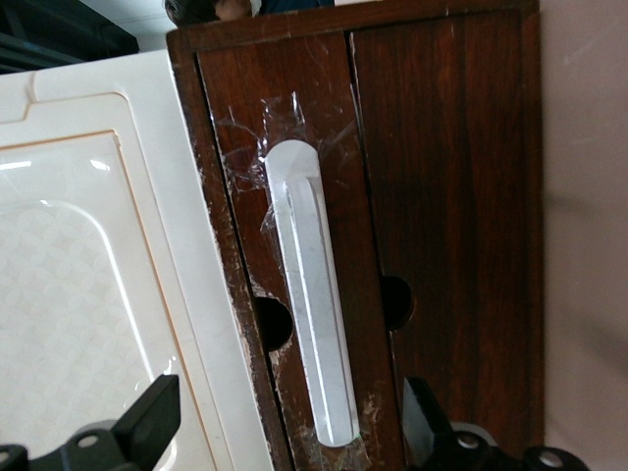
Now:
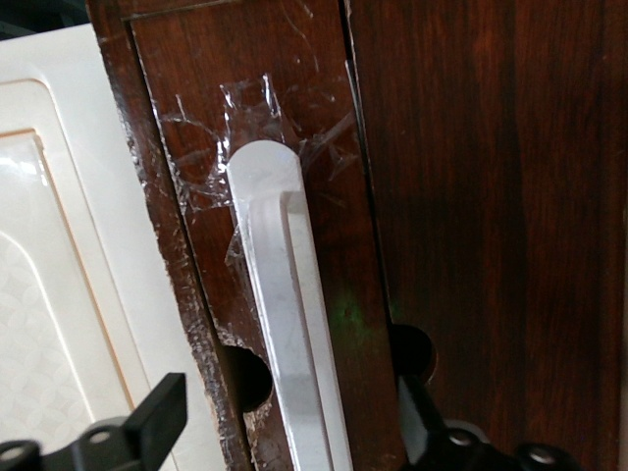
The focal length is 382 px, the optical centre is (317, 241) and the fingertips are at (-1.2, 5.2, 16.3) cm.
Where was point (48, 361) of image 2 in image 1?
[112, 316]
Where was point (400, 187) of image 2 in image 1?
[389, 174]
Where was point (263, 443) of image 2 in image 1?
[285, 374]
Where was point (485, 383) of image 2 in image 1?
[449, 319]
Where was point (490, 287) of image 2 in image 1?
[452, 247]
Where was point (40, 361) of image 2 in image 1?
[105, 316]
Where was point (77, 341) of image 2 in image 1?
[136, 299]
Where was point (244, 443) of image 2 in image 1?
[270, 375]
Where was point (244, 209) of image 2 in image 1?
[278, 190]
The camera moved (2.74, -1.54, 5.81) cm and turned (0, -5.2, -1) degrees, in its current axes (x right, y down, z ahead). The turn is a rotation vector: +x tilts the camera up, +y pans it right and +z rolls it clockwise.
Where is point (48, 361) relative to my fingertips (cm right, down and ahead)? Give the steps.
In image 1: (112, 316)
Lens distortion: small
Corrected for the turn = (112, 316) rotated by (0, 5.2, 1) degrees = (153, 310)
Disparity in x = 153 - 48 = 105 px
Pixels from centre = 153 - 317 = -164 px
Depth = (focal length * move right - pixels from centre * move ahead) / disparity = (382 * 2.74 - (-164) * 5.81) / 105 = (1046.68 - (-952.84)) / 105 = 1999.52 / 105 = 19.0 cm
Right of the camera: about -13.5 cm
Down from the camera: about 6.1 cm
From the fingertips = (right, down, depth) - fingertips = (-13.5, 6.1, 19.0) - (-1.2, 5.2, 16.3) = (-12.3, 0.9, 2.7) cm
If I closed now, would that point be between the fingertips? no
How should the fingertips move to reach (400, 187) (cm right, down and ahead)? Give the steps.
In image 1: (389, 174)
Lens distortion: small
Corrected for the turn = (389, 174) rotated by (0, 5.2, 1) degrees = (427, 174)
Disparity in x = 427 - 400 = 27 px
Pixels from centre = 427 - 317 = 110 px
Depth = (focal length * move right - pixels from centre * move ahead) / disparity = (382 * 2.74 - 110 * 5.81) / 27 = (1046.68 - 639.1) / 27 = 407.58 / 27 = 15.1 cm
Right of the camera = (x - centre x) * depth / focal length = (400 - 317) * 15.1 / 382 = 3.3 cm
Down from the camera = (y - centre y) * depth / focal length = (187 - 241) * 15.1 / 382 = -2.1 cm
From the fingertips = (right, down, depth) - fingertips = (3.3, -2.1, 15.1) - (-1.2, 5.2, 16.3) = (4.5, -7.3, -1.2) cm
If I closed now, would that point be between the fingertips? no
